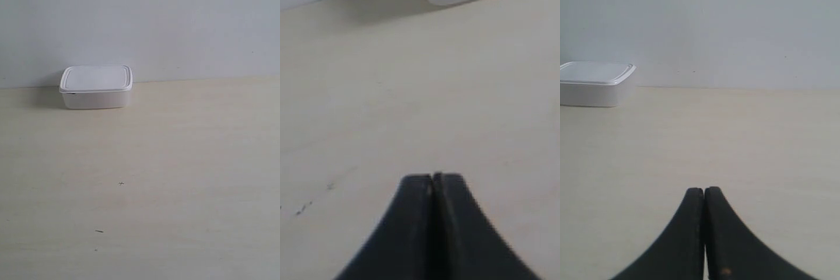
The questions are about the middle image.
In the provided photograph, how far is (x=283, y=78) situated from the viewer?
524mm

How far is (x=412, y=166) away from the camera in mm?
393

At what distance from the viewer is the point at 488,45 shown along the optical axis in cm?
50.3

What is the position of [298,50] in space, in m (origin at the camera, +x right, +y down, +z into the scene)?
(-0.132, -0.097, 0.564)

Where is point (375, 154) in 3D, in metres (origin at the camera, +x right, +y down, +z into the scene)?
(-0.035, 0.011, 0.411)

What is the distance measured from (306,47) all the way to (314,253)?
0.284 meters

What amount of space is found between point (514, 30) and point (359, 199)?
246mm

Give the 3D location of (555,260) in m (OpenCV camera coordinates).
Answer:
(0.078, 0.068, 0.312)

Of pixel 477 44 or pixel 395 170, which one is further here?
pixel 477 44

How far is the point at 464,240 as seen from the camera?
0.089 meters

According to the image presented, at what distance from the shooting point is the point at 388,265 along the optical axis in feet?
0.269

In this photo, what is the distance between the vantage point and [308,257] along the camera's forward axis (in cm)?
34.8

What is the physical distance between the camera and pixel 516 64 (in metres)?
0.469

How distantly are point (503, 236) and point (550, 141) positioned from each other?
0.299 ft

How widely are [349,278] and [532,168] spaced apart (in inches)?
11.95

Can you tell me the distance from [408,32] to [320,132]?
6.59 inches

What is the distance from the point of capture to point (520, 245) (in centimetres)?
32.4

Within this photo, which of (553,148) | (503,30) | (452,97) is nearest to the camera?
(553,148)

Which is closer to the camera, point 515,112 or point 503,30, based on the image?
point 515,112

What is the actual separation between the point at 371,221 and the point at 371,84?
0.164 m

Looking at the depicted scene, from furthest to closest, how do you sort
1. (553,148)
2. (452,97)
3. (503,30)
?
(503,30), (452,97), (553,148)

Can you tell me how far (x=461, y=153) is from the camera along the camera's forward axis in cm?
39.5

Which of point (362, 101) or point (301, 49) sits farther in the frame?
point (301, 49)
